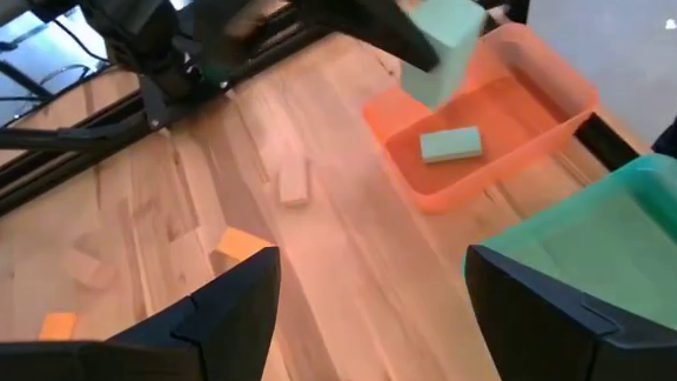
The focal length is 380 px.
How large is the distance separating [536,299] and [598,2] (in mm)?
1893

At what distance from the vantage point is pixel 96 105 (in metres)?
0.614

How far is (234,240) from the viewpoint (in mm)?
427

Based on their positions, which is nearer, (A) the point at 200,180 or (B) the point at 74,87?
(A) the point at 200,180

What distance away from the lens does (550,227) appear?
355 mm

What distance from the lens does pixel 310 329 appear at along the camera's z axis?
14.85 inches

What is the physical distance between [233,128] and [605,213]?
44.0cm

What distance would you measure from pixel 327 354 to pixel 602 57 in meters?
1.568

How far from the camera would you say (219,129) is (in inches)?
20.70

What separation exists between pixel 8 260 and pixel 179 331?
632 mm

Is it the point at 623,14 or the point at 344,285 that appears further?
the point at 623,14

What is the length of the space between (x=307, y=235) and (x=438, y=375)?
190mm

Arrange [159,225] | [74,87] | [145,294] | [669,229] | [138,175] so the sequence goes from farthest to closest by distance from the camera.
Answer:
[74,87] > [138,175] > [159,225] > [145,294] > [669,229]

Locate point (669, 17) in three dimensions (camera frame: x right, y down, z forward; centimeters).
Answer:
(121.5, -63.7, 138.9)

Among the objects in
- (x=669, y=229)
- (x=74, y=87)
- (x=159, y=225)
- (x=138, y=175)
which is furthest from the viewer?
(x=74, y=87)

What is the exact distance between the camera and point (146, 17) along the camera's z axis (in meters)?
0.419

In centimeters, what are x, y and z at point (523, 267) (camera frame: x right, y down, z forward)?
(4.3, 1.8, 8.8)

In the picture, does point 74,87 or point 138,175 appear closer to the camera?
point 138,175

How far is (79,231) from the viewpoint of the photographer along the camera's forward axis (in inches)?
20.10

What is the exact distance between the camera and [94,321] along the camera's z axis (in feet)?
1.453

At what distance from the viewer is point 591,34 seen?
4.734 feet

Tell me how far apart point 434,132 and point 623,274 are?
22.0 cm

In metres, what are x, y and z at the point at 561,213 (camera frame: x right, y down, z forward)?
(0.205, 0.021, 0.348)
